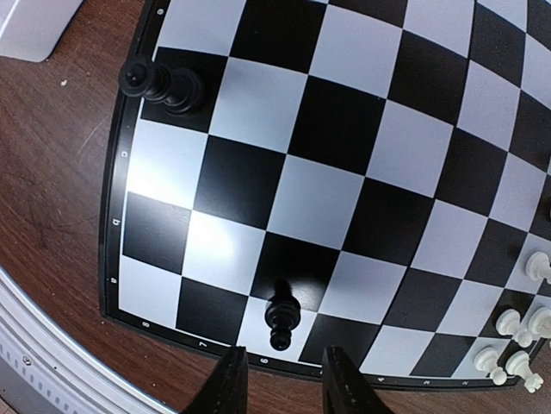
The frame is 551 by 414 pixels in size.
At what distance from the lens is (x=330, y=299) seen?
0.122 meters

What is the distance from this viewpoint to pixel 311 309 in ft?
0.406

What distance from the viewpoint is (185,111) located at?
102 mm

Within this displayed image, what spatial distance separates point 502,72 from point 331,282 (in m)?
0.124

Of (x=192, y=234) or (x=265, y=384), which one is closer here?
(x=192, y=234)

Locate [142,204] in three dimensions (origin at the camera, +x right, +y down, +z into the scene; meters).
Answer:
(-0.059, 0.000, 0.117)

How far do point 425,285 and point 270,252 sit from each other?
72mm

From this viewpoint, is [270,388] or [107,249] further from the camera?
[270,388]

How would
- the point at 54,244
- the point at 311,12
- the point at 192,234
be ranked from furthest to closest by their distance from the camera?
the point at 54,244
the point at 192,234
the point at 311,12

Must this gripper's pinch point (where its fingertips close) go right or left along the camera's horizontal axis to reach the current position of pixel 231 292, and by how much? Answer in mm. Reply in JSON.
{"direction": "left", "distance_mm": 23}

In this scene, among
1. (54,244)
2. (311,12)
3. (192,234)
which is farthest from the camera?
(54,244)

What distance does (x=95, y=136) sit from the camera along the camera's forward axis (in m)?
0.128

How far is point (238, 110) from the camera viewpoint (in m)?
0.107

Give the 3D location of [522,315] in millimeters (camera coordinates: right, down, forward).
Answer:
(141, 64, 121)

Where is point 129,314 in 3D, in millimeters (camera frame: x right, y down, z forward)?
(-78, 57, 131)

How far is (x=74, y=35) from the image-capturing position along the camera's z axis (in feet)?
0.379

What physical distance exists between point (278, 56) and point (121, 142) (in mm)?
74

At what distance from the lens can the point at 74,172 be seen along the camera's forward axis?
132mm

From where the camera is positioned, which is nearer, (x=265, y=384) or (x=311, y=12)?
(x=311, y=12)

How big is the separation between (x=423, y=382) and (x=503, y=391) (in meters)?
0.116

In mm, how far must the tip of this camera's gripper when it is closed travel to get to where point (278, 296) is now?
34

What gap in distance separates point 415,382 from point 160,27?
21.9 cm

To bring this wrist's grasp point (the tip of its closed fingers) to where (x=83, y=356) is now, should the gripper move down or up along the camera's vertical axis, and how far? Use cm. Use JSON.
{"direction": "down", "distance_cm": 5.8}

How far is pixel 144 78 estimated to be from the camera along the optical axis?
0.069m

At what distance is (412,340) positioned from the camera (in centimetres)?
12.6

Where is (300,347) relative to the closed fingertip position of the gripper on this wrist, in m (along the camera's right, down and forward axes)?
(0.008, 0.014, 0.037)

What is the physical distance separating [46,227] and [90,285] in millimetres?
46
